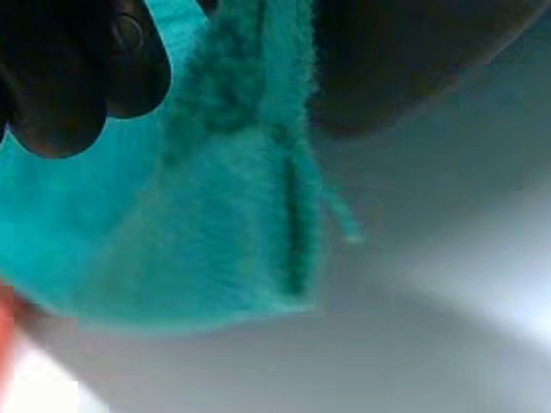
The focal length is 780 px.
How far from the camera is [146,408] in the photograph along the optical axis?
0.22 m

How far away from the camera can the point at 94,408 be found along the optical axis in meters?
0.23

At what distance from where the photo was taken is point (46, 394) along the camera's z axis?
0.25 m

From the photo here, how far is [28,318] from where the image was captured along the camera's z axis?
0.28 meters
